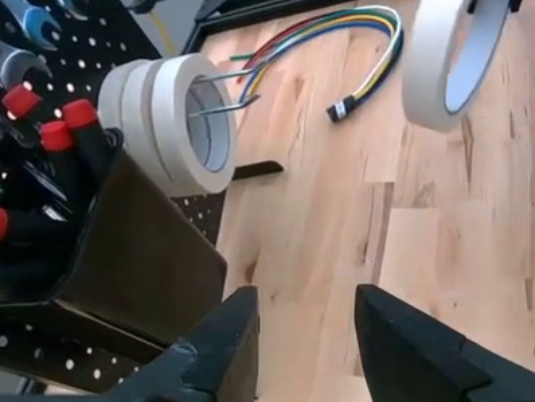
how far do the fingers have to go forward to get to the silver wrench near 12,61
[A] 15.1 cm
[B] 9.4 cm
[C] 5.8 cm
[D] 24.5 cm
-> A
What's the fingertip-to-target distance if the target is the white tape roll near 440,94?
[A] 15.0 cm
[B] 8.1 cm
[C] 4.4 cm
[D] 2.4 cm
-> A
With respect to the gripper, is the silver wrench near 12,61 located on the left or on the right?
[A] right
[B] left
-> B
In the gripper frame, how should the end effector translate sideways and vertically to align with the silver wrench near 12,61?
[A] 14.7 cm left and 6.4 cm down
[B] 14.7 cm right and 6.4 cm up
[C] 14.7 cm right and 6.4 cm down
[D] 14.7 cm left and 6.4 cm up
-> D
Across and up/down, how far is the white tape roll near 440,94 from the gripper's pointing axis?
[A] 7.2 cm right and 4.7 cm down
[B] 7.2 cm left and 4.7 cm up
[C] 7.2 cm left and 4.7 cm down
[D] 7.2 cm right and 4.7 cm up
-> D
